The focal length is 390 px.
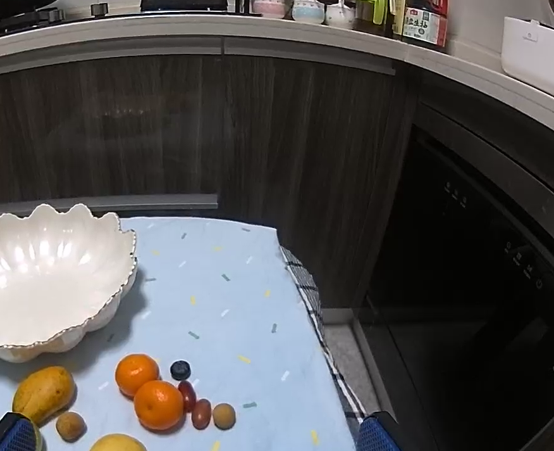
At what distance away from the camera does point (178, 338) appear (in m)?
0.421

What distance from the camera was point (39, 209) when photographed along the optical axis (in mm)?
508

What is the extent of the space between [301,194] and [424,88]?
1.201 feet

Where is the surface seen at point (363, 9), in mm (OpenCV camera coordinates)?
(247, -560, 884)

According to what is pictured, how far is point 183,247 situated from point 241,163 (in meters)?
0.302

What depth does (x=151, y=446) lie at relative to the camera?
300mm

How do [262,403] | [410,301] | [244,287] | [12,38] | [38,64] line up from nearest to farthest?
[262,403] < [244,287] < [12,38] < [38,64] < [410,301]

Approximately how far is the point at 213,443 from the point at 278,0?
1.004 metres

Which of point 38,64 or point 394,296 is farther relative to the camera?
point 394,296

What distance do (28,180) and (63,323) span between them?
48.7 cm

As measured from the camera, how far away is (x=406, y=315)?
2.695 ft

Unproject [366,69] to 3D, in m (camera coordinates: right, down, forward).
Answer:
(0.195, -0.324, 0.755)

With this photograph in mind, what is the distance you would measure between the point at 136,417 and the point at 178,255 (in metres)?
0.271

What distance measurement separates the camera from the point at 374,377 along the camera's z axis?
0.940 meters

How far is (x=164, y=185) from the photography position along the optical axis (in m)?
0.811

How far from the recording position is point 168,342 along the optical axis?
415mm

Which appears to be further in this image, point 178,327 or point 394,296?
point 394,296

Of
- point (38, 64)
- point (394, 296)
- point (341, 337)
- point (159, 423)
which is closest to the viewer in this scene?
point (159, 423)

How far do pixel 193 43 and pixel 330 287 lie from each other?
69.5cm

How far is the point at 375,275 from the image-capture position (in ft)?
3.202

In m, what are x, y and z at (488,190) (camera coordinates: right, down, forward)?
(0.346, -0.071, 0.571)

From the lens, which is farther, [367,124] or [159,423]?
[367,124]

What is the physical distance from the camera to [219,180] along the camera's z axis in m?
0.832
